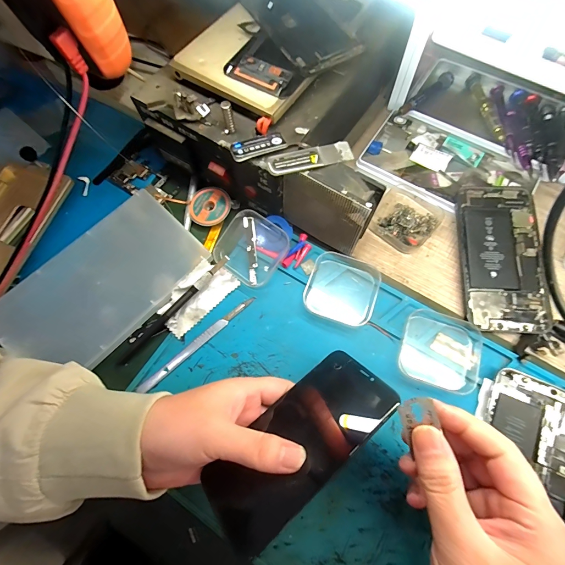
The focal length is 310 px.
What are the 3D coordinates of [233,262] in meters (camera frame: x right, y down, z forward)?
(-0.049, -0.020, 0.312)

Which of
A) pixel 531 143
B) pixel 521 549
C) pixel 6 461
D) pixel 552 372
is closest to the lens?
pixel 521 549

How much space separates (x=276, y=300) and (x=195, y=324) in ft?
0.261

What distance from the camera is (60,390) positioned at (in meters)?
0.213

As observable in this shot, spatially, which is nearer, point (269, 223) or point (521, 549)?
point (521, 549)

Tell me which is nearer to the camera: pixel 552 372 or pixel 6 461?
pixel 6 461

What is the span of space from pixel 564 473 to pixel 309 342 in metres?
0.213

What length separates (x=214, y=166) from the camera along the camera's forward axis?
28.9 centimetres

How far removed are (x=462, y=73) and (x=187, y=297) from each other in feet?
1.423

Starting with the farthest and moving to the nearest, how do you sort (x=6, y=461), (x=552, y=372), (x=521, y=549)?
(x=552, y=372) > (x=6, y=461) > (x=521, y=549)

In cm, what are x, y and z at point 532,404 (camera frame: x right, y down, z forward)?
(20.4, 9.9, 25.2)

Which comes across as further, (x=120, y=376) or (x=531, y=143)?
(x=531, y=143)

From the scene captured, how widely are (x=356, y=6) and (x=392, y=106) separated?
0.362 ft

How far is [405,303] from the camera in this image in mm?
291

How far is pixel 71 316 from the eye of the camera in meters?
0.289

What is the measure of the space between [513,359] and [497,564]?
6.61 inches

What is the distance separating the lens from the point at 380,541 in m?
0.232

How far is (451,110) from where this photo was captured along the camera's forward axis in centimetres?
39.3

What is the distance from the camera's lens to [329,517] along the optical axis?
238mm

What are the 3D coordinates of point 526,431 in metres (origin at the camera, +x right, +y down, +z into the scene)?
(0.192, 0.117, 0.244)

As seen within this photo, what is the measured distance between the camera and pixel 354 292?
297 mm

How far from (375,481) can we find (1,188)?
46.3 cm

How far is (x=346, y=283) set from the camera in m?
0.301
